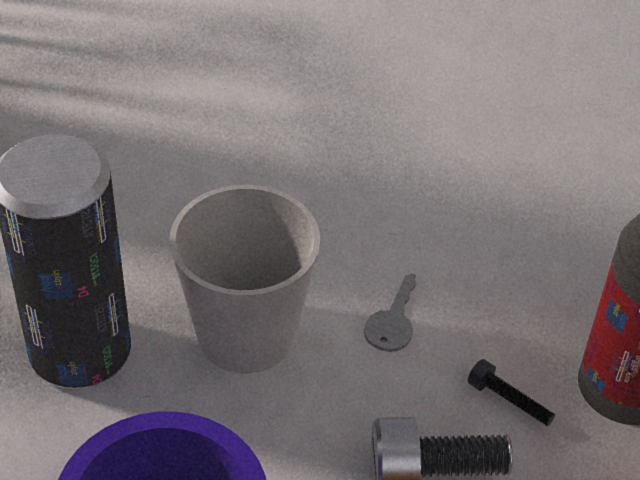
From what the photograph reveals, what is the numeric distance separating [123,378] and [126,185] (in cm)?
14.1

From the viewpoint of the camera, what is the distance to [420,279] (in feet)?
2.348

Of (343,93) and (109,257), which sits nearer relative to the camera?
(109,257)

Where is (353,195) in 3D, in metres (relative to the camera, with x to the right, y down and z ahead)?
(0.020, -0.026, 0.758)

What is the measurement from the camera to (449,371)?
67.3 centimetres

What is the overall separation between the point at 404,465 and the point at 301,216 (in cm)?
13.5

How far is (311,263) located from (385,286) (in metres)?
0.101

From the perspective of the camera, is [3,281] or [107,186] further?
[3,281]

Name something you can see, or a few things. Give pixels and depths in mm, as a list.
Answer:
- bolt (433, 454): 609 mm
- key (392, 321): 691 mm

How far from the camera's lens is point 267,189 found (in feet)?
2.139

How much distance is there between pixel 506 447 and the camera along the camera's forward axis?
0.612 meters

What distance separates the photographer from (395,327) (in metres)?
0.688

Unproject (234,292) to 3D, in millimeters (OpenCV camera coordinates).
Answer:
(-40, 25, 605)

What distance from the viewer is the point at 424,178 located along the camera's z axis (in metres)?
0.770

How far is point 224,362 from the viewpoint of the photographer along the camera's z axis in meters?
0.662

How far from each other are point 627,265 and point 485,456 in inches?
4.39

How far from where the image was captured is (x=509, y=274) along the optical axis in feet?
2.363

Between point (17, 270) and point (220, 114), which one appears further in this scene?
point (220, 114)
